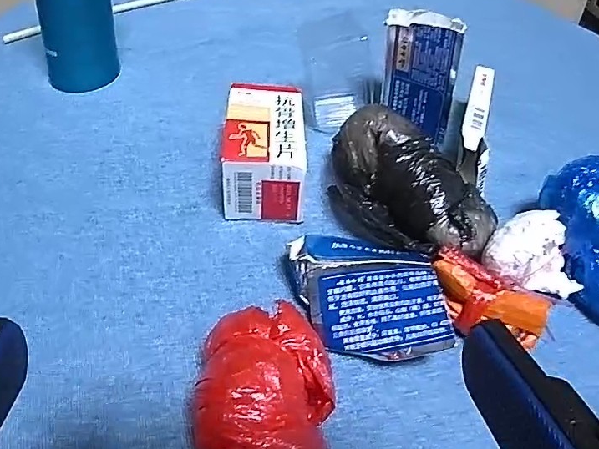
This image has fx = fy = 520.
Prompt: To bring the blue packet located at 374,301 to the red-white box located at 263,150, should the robot move it toward the left or the right side of the image?
A. right
B. left
Response: B. left

Prompt: Looking at the gripper camera image, is the red-white box located at 263,150 narrower than 9 cm?
A. No
B. Yes
Response: B. Yes

Prompt: in this photo, which way does the red plastic bag located at 263,403 have to slide to end up at the blue packet: right or left?
A. right
B. left
Response: A. right

